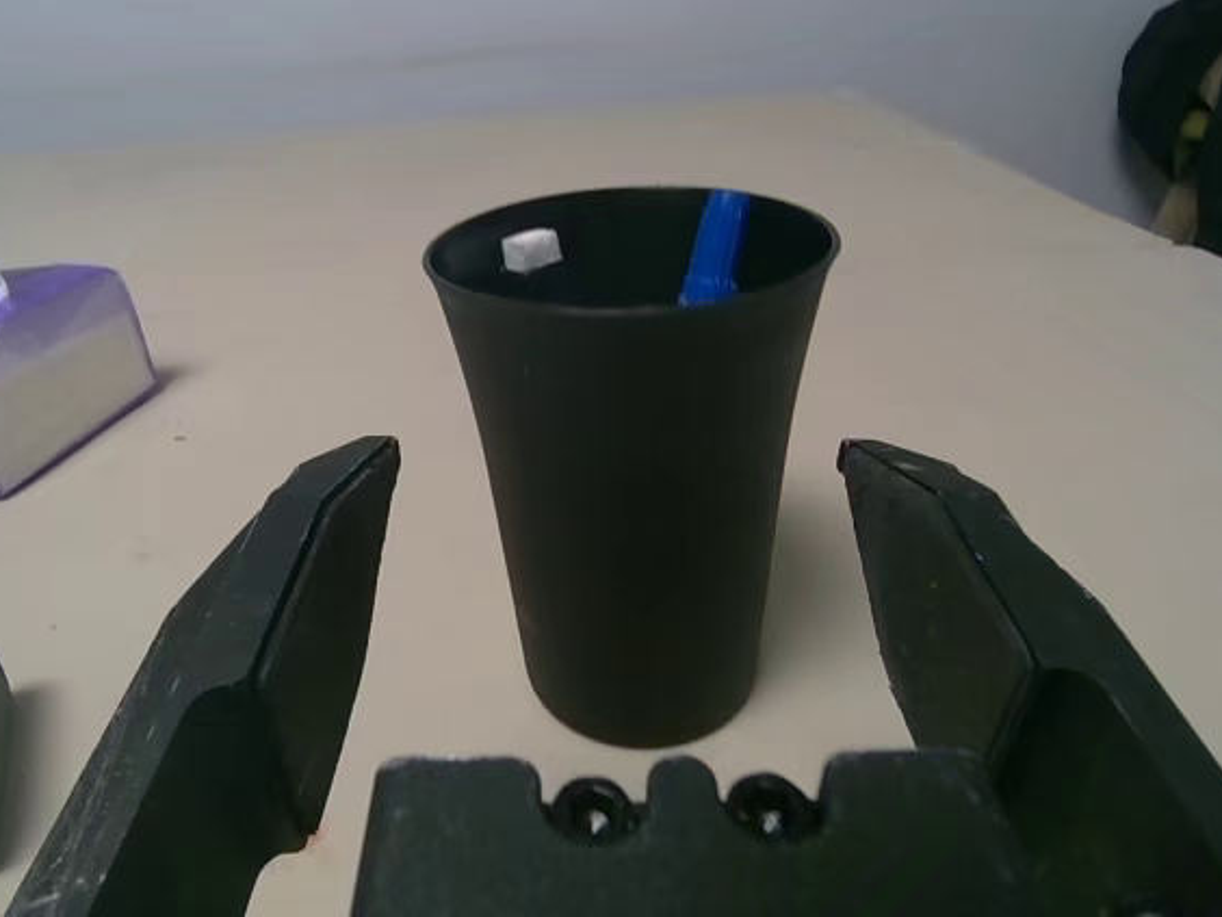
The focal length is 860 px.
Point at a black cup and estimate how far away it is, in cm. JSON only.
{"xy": [631, 408], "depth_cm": 14.7}
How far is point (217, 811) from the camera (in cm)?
7.7
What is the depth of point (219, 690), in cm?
7.6
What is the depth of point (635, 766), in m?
0.19
